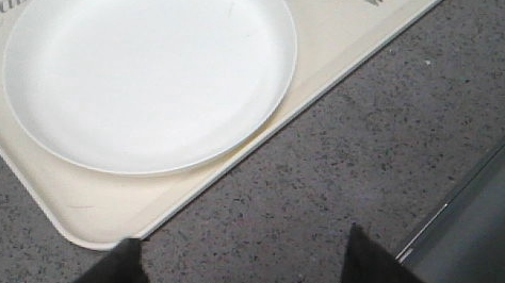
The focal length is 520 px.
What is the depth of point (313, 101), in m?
0.33
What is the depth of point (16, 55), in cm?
33.8
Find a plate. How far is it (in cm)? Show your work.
Position in the image: (150, 60)
Edge pixels: (4, 59), (295, 59)
Apparent size = 295 - 4 = 291 px
Actual size ≈ 18.3 cm
Depth = focal length * actual size / apparent size = 520 * 18.3 / 291 = 32.7 cm
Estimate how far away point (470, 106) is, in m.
0.33
